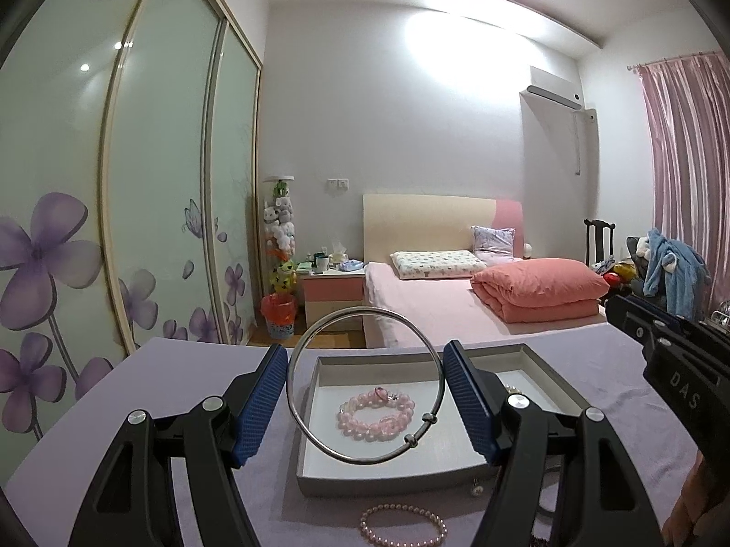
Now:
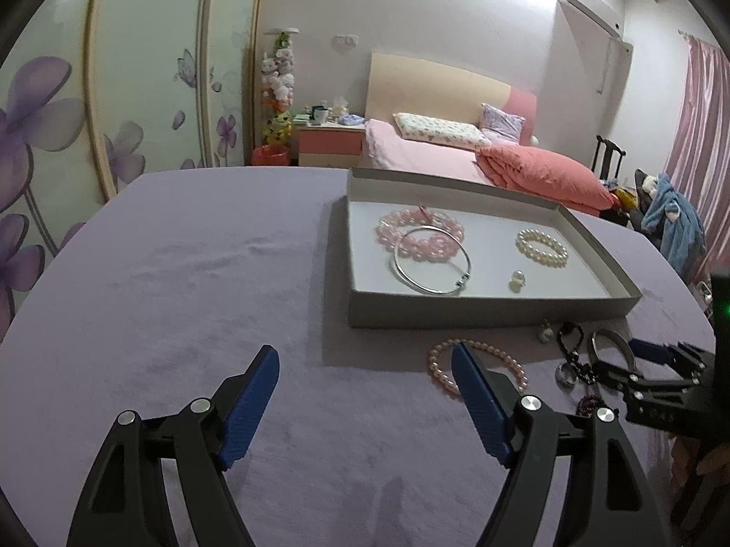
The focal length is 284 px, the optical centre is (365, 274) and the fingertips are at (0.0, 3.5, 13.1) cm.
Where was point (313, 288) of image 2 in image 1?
[282, 464]
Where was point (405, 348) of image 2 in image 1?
[344, 510]
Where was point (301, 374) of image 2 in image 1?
[265, 522]
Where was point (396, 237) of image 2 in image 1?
[352, 423]
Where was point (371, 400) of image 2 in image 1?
[312, 544]
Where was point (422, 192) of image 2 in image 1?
[382, 370]
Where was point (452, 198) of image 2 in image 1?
[410, 371]
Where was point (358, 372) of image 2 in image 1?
[306, 525]
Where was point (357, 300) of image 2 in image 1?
[304, 482]
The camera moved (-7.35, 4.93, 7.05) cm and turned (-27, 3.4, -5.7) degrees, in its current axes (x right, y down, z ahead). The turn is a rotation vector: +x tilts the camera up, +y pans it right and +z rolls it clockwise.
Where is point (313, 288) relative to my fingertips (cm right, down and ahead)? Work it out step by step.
Match in image 1: (282, 464)
Lens distortion: too large to triangulate
Depth by eye ≈ 21.2 cm
Right of the camera = (x − centre x) × depth / focal length = (313 − 365) × 21.2 / 284 = -3.9 cm
Down from the camera = (y − centre y) × depth / focal length = (288 − 274) × 21.2 / 284 = 1.0 cm
From the fingertips = (right, down, depth) − fingertips = (-3.9, 1.0, 21.2) − (0.0, 3.5, 13.1) = (-3.9, -2.5, 8.1) cm
Between the fingers? no
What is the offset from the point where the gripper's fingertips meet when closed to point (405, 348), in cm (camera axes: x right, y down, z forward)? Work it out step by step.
Match in image 1: (344, 510)
Lens distortion: too large to triangulate
Depth by eye ≈ 18.0 cm
Right of the camera = (x − centre x) × depth / focal length = (405 − 365) × 18.0 / 284 = 2.5 cm
Down from the camera = (y − centre y) × depth / focal length = (348 − 274) × 18.0 / 284 = 4.7 cm
From the fingertips = (right, down, depth) − fingertips = (2.5, 4.7, 18.0) − (0.0, 3.5, 13.1) = (2.5, 1.2, 4.9) cm
Between the fingers? no
